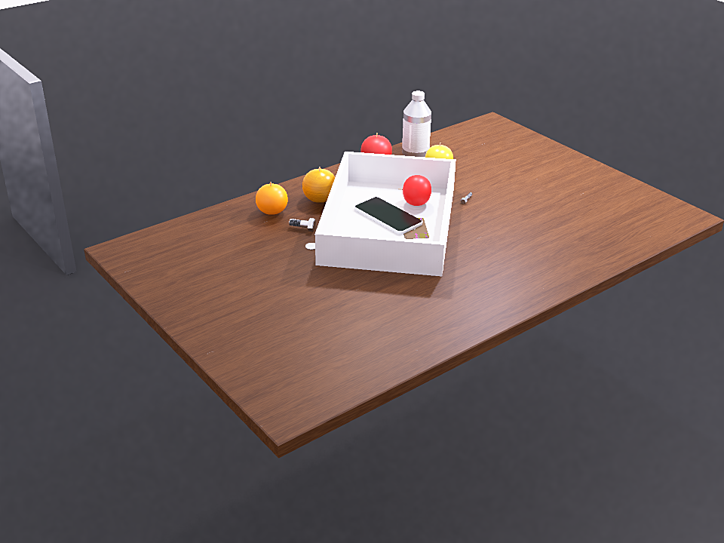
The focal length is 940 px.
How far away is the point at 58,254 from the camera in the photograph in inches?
134.49

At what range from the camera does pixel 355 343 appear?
1722mm

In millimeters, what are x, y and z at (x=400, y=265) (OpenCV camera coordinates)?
(77, -11, 1912)

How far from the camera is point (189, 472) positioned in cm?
261.5

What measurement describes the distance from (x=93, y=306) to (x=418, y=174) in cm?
154.2

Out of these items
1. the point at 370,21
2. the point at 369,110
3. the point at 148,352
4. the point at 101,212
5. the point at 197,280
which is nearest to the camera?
the point at 197,280

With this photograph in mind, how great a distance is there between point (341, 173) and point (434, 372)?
620mm

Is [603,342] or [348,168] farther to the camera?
[603,342]

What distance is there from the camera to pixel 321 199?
2130 mm

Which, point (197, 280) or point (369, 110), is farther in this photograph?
point (369, 110)

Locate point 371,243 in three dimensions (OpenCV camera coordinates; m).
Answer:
(0.019, -0.055, 1.893)

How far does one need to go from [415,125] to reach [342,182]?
0.287m

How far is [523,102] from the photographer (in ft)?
15.721

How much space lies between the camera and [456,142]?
7.980 ft

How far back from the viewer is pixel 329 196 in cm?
203.1

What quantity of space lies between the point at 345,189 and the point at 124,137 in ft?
8.125

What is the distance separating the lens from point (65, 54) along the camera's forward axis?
529.0cm
